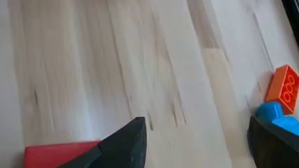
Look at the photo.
**Question:** Up or down, and how much, to bring the fingers in line with the red brick at pixel (x=60, y=157) in the wrist camera picture, in inches? Count up as positive.
**Answer:** -1.1

**Question:** Along the direction of approach, how far does the red brick at pixel (x=60, y=157) lie ahead of the tips, in inches?
**Answer:** 0.5

**Question:** Estimate the left/right move needed to align the gripper with the red brick at pixel (x=60, y=157). (in inches) Count right as positive.
**Answer:** -3.1

